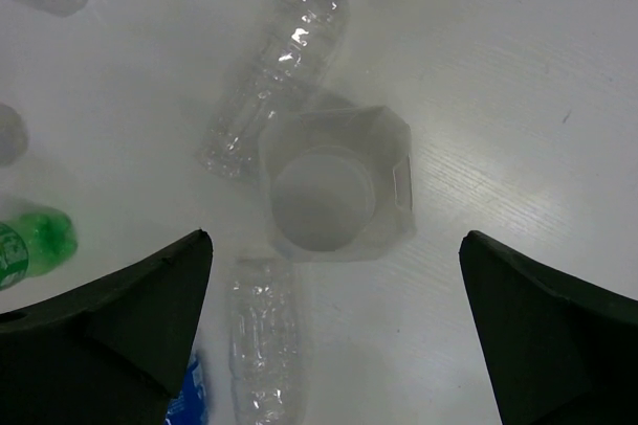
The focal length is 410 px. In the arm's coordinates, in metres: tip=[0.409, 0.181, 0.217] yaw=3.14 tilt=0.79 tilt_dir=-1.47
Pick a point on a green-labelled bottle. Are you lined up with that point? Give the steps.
Green-labelled bottle: pixel (38, 241)
Spot straight below the gripper: (337, 234)
Error right in the image ≈ -0.290 m
Error up in the image ≈ -0.048 m
Image right, in the arm's axes = (cos(yaw), sin(yaw)) = (cos(3.14), sin(3.14)) = (-1.000, 0.002)
Image up, in the arm's axes = (-sin(yaw), cos(yaw)) = (-0.002, -1.000)
Move = error right * image right + error up * image up = -0.290 * (-1.000, 0.002) + (-0.048) * (-0.002, -1.000) = (0.290, 0.047) m
Target = tip + move = (0.409, 0.181) + (0.290, 0.047) = (0.699, 0.228) m
Length of the move = sqrt(0.290^2 + 0.047^2) = 0.294 m
Lined up (within 0.02 m)? 0.294 >= 0.02, so no
